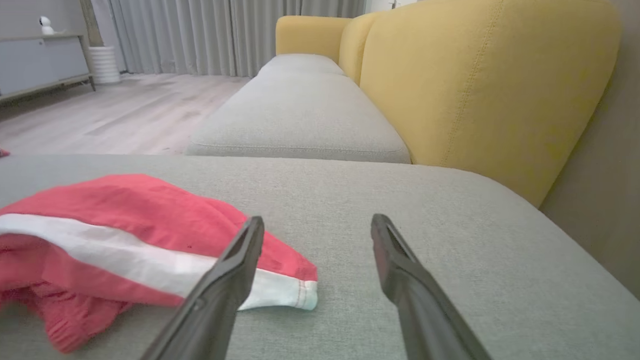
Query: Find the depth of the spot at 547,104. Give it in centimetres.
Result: 52.4 centimetres.
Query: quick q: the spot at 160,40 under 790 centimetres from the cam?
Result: Yep.
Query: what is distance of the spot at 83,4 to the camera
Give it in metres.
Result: 2.607 metres.
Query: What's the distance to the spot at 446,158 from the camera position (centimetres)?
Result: 60.0 centimetres.
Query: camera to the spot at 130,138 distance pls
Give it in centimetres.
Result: 153.0 centimetres.
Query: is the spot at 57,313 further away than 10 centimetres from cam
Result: Yep.
